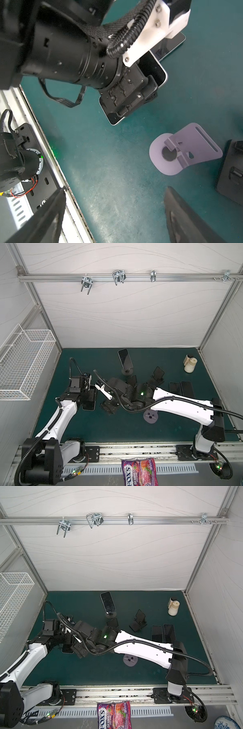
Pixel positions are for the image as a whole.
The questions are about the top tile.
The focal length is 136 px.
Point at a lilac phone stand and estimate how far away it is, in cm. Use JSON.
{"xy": [185, 149], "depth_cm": 24.9}
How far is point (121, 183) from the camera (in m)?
0.31
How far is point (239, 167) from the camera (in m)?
0.29
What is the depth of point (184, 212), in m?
0.07
